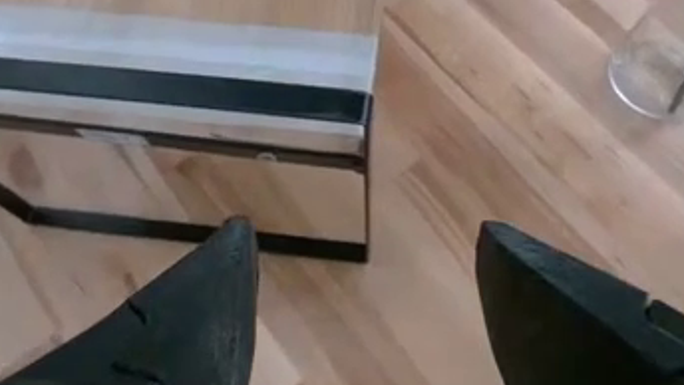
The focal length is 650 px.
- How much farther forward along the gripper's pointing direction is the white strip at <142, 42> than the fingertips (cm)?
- roughly 14.8cm
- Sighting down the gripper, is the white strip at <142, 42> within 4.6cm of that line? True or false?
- false
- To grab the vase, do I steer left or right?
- right
